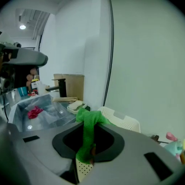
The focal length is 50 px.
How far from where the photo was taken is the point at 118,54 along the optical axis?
0.378 metres

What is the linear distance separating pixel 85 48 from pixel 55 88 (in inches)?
14.49

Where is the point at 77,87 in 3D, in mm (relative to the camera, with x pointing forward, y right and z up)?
(416, -117, 38)

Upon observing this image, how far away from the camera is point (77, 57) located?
15.56 inches

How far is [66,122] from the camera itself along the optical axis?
218 mm

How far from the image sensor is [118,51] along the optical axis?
14.70 inches

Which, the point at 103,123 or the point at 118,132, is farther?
the point at 103,123

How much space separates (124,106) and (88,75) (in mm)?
414

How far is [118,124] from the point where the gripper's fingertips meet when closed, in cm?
30.7

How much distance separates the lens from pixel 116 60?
0.404 meters

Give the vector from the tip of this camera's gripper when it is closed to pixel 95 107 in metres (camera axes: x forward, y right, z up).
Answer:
(0.336, 0.036, -0.073)

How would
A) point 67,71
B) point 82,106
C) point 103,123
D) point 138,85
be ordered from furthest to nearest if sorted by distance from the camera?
point 67,71, point 138,85, point 82,106, point 103,123

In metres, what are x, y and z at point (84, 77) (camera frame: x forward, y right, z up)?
(0.368, -0.056, 0.107)

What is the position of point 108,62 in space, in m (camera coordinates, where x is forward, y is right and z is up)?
(0.418, 0.133, 0.254)

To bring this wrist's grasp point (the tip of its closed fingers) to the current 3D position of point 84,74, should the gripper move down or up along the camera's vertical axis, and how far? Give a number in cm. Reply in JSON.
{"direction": "up", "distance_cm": 17.9}

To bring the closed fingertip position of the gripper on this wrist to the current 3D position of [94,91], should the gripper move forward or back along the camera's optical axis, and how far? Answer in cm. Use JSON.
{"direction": "forward", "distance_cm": 25.2}

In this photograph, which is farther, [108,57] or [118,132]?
[108,57]

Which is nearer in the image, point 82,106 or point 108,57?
point 82,106

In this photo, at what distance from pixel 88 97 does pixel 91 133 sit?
0.311 m

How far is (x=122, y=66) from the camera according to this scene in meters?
0.391

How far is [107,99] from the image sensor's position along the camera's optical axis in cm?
53.3

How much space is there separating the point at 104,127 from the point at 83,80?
0.338 meters

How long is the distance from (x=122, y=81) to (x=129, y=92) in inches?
4.15

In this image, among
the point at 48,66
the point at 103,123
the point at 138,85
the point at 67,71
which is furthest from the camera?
the point at 48,66

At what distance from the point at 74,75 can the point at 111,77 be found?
31.6 centimetres

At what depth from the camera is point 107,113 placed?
340 millimetres

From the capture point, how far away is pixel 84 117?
0.099 meters
